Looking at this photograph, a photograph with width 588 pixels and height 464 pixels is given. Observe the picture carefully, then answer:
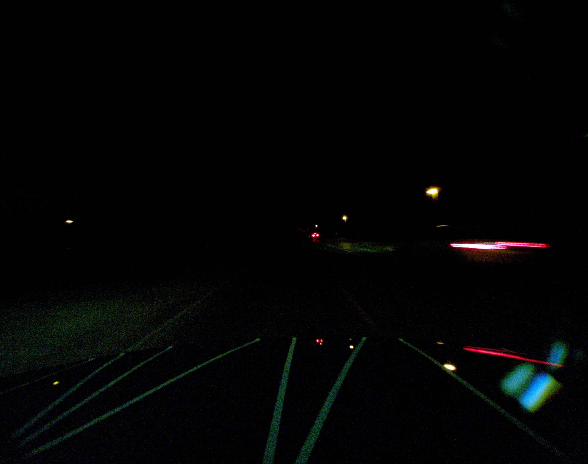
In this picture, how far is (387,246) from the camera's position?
19482 millimetres

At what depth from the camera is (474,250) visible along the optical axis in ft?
18.7

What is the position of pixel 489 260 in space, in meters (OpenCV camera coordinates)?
(4.92, 0.67, 5.23)

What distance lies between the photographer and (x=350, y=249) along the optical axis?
18.5m

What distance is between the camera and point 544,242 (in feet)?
15.9

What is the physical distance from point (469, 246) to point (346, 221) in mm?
35305

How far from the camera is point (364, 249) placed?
17.9 meters

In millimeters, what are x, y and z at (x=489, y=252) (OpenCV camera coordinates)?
(5001, 457, 5313)

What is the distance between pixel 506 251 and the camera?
4.94 meters

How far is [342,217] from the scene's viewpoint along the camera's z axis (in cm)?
4972

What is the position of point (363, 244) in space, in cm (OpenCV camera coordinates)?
(779, 119, 2336)

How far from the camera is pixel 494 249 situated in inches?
207

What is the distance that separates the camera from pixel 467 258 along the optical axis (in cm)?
589

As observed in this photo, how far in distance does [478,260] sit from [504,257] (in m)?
0.60

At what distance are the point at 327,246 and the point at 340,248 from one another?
10.1ft
